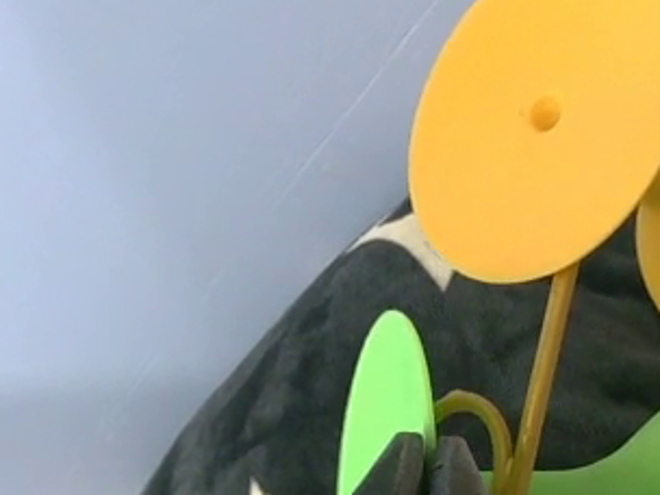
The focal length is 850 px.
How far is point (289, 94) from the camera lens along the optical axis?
0.514 m

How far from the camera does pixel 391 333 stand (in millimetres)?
179

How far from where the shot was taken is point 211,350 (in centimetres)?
69.2

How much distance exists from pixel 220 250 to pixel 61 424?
0.264 m

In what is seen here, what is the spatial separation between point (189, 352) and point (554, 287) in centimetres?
55.6

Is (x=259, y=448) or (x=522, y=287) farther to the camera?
(x=259, y=448)

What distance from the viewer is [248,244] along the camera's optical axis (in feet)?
1.983

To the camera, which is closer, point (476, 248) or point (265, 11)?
point (476, 248)

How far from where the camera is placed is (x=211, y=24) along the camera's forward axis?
47.9 cm

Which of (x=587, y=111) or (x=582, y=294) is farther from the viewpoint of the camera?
(x=582, y=294)

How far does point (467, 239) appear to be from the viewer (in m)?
0.182

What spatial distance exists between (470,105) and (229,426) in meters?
0.340

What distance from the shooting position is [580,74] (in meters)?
0.172

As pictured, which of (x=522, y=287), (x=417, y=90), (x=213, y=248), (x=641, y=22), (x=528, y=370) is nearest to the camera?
(x=641, y=22)

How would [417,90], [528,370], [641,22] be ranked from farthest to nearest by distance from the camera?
[417,90] > [528,370] > [641,22]

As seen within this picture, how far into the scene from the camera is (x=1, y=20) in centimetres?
47.5

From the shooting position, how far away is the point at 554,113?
0.584ft

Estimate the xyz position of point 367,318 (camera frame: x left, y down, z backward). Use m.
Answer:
(-0.020, 0.036, -0.427)

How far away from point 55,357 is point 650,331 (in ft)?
1.555

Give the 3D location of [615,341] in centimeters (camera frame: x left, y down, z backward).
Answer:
(-13.0, 4.3, -37.2)

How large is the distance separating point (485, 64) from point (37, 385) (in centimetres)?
60.3

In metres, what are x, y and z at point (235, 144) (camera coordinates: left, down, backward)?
(0.055, -0.061, -0.540)

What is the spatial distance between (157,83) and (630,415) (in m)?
0.320
